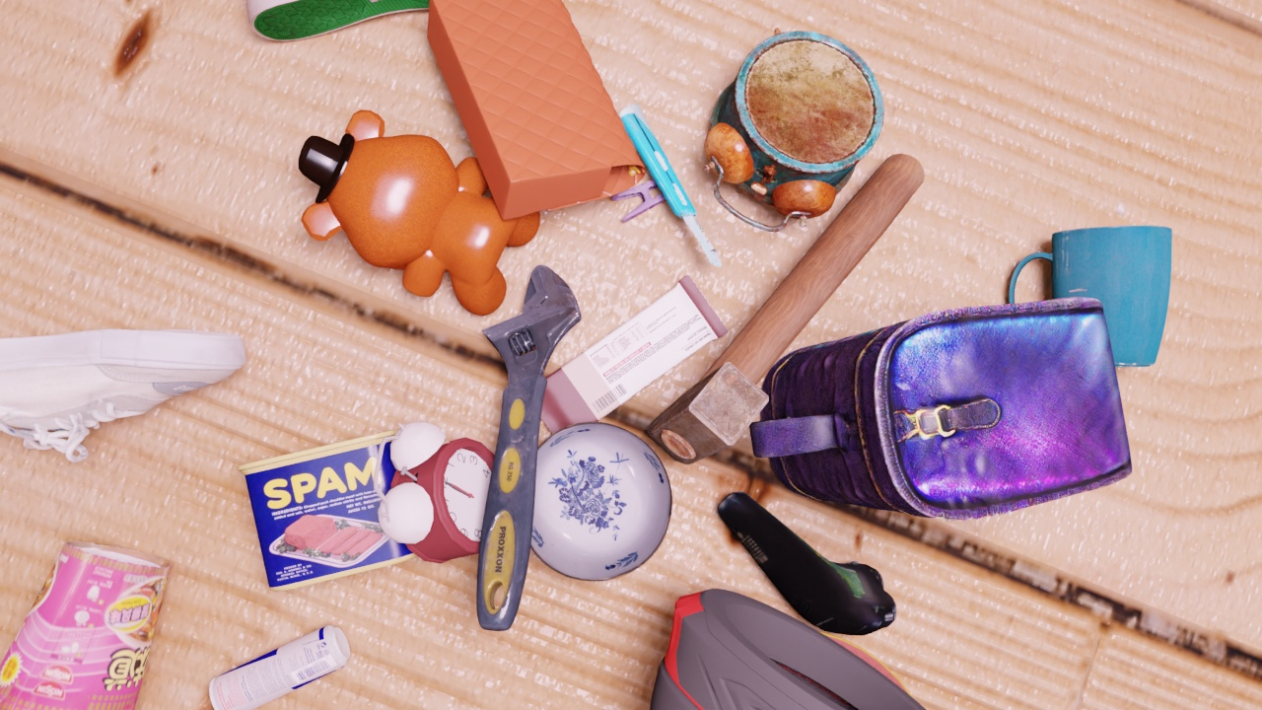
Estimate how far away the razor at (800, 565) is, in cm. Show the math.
Opposite edges: (717, 511), (895, 616)
Actual size across the view ≈ 15.7 cm
Apparent size = √((895 - 717)² + (616 - 511)²) = 207 px
Focal length ≈ 900 px
Distance from the camera = focal length · actual size / apparent size = 900 · 15.7 / 207 = 68.3 cm
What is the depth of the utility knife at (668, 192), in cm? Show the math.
Opposite edges: (625, 107), (712, 264)
Actual size across the view ≈ 13.9 cm
Apparent size = √((712 - 625)² + (264 - 107)²) = 179 px
Distance from the camera = focal length · actual size / apparent size = 900 · 13.9 / 179 = 69.9 cm
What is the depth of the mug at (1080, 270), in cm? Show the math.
Opposite edges: (1007, 296), (1169, 296)
Actual size across the view ≈ 12.5 cm
Apparent size = 1169 - 1007 = 162 px
Distance from the camera = focal length · actual size / apparent size = 900 · 12.5 / 162 = 69.4 cm
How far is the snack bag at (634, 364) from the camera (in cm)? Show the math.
Opposite edges: (542, 418), (708, 303)
Actual size across the view ≈ 15.6 cm
Apparent size = √((708 - 542)² + (418 - 303)²) = 202 px
Distance from the camera = focal length · actual size / apparent size = 900 · 15.6 / 202 = 69.5 cm
